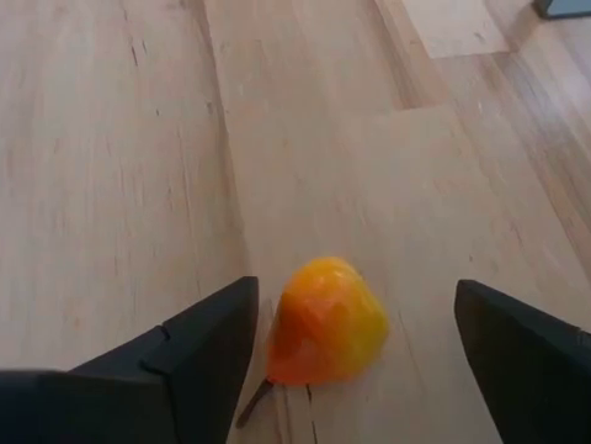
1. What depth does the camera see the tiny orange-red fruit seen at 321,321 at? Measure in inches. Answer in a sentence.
From the lens, the tiny orange-red fruit seen at 321,321 is about 4.1 in away.
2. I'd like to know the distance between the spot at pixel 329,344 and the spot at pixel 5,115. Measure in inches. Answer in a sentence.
Going straight from the spot at pixel 329,344 to the spot at pixel 5,115 covers 5.6 in.
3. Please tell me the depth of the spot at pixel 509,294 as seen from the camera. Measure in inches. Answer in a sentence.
The distance from the camera to the spot at pixel 509,294 is 5.0 in.
